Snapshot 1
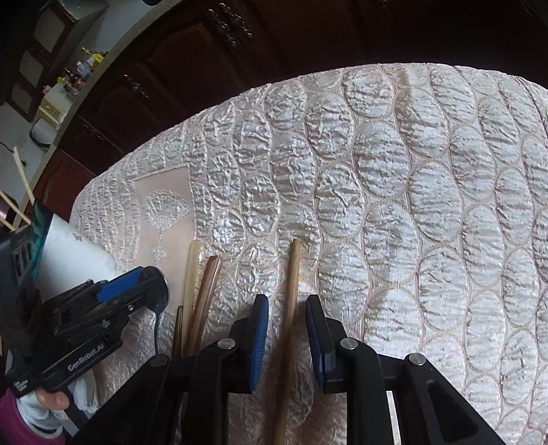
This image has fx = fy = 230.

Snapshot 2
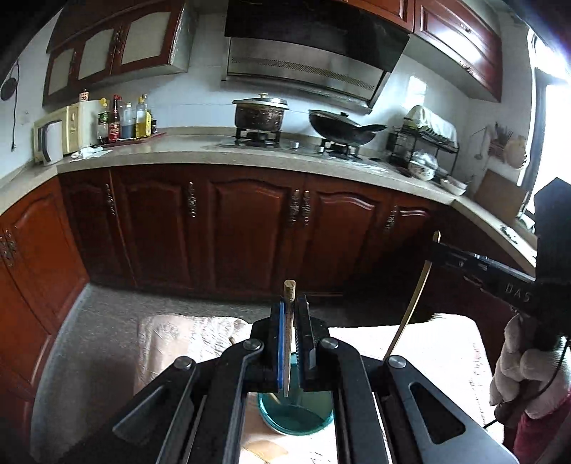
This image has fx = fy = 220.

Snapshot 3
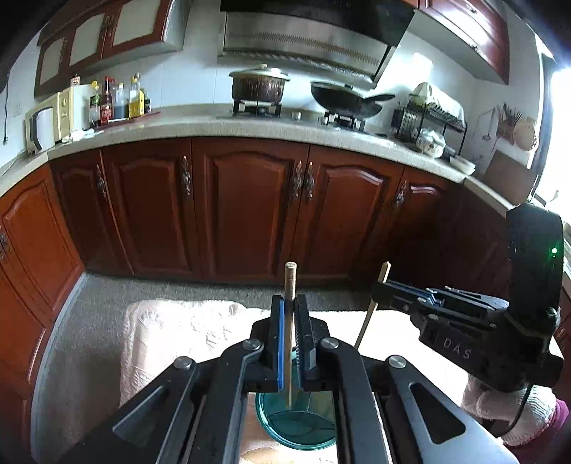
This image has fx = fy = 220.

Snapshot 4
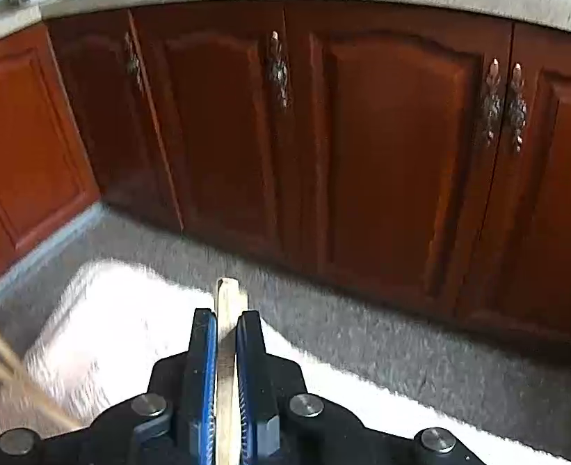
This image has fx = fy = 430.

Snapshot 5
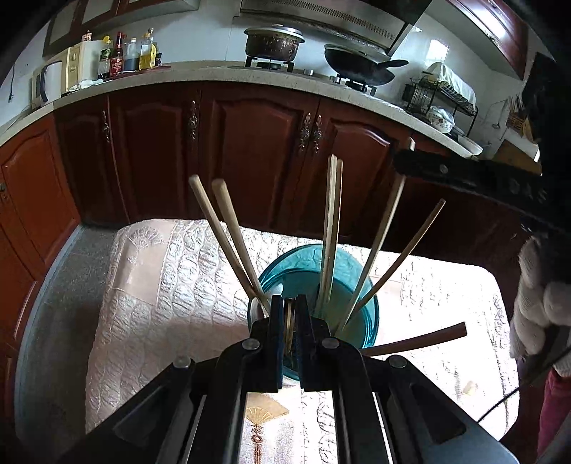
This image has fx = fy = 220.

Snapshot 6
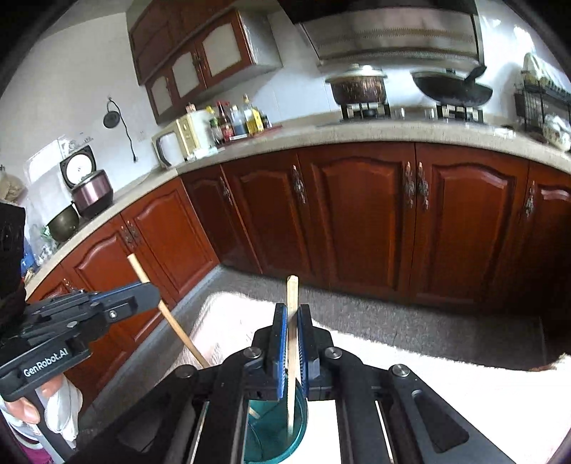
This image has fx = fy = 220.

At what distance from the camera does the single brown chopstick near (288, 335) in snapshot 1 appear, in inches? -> 4.6 inches.
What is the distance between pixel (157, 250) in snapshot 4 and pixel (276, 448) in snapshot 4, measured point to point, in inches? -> 50.9 inches.
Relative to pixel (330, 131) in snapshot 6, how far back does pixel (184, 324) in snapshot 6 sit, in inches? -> 23.0 inches.
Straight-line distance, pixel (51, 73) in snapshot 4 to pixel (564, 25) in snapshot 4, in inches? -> 50.3 inches.
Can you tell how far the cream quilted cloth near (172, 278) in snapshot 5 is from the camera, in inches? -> 10.6 inches.
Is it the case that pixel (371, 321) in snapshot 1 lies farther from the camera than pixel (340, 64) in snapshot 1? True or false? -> False.
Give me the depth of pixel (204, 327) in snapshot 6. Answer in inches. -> 15.8 inches.
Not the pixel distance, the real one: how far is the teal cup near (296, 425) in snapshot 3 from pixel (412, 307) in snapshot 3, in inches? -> 7.8 inches.
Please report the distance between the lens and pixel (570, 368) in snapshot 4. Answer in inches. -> 34.1 inches.
